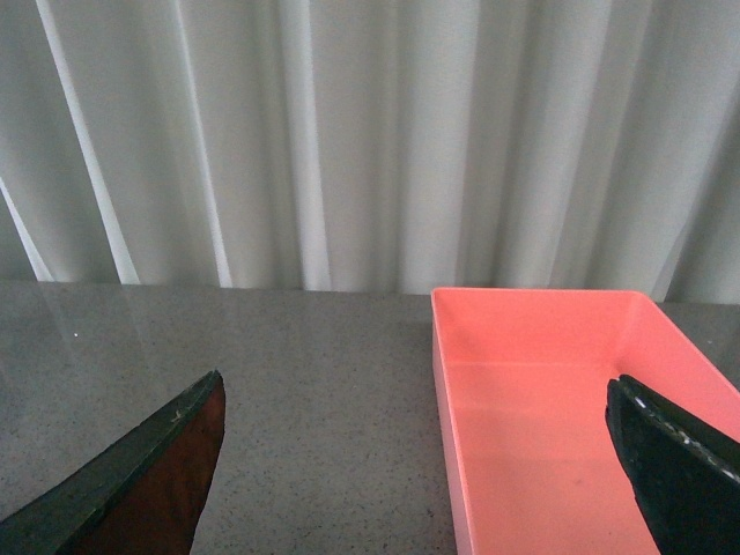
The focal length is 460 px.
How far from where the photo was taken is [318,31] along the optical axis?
53.8 centimetres

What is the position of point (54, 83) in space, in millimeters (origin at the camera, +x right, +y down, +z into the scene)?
(-417, -264, 603)

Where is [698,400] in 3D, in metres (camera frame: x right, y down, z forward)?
(0.305, 0.109, 0.423)

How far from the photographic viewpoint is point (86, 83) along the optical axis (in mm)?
585

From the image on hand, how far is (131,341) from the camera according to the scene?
619mm

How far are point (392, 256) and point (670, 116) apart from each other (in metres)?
0.417

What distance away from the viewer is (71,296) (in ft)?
2.376

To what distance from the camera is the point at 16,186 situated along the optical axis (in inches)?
26.15

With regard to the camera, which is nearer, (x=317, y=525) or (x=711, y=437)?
(x=711, y=437)

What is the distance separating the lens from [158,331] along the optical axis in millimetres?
641

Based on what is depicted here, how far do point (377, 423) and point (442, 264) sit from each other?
0.983 ft

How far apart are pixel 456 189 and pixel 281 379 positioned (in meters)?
0.345

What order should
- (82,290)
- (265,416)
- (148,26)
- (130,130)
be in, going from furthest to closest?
(82,290)
(130,130)
(148,26)
(265,416)

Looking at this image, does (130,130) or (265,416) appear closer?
(265,416)

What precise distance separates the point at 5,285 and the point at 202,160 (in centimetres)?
43.4

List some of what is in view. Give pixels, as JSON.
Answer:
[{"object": "bin", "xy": [532, 296]}]

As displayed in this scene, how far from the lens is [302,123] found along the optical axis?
1.992 feet

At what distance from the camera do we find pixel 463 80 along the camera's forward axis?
564 mm
